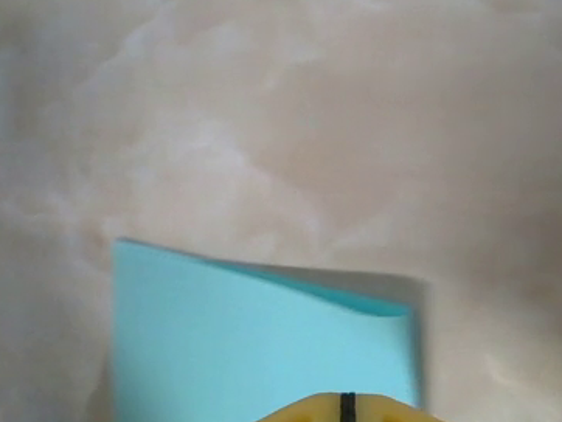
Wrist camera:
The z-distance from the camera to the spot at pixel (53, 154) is 199 millimetres.
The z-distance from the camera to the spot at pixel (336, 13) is 127 millimetres.
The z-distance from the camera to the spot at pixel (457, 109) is 111 millimetres.
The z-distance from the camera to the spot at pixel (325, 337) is 136 millimetres.
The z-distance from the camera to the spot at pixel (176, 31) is 159 millimetres.
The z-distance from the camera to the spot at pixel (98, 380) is 193 millimetres.
